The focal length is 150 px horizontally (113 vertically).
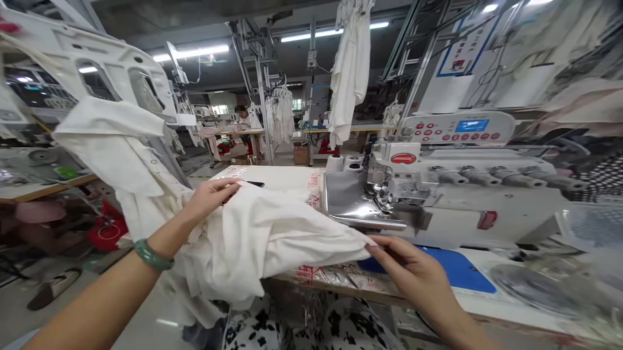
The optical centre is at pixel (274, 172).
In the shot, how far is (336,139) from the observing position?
3.808 feet

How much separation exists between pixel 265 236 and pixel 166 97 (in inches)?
13.21

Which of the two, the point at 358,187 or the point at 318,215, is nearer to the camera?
the point at 318,215

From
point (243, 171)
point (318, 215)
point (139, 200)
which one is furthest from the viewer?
point (243, 171)

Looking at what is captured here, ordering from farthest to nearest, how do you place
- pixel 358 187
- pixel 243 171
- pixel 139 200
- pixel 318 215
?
pixel 243 171 → pixel 358 187 → pixel 139 200 → pixel 318 215

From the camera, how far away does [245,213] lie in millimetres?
208

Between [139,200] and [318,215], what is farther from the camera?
[139,200]

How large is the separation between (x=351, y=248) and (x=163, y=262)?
26.8 centimetres

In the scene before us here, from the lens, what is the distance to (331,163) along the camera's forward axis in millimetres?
569

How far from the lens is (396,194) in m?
0.21

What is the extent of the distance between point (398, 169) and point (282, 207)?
18.4 centimetres

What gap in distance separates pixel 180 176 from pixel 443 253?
0.85 metres

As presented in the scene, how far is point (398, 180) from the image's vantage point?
21.4 centimetres

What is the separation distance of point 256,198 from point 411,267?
8.72 inches

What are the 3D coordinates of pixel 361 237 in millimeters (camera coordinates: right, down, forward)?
(127, 125, 221)

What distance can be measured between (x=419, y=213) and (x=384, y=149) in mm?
162

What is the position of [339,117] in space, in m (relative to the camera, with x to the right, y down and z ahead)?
(0.407, -0.462, 0.944)

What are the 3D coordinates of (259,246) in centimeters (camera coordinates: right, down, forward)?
(-2.1, 14.0, 21.7)

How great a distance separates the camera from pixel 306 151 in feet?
8.45

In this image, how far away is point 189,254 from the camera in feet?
1.03

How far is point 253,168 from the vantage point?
72.9cm

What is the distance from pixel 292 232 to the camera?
0.771 feet
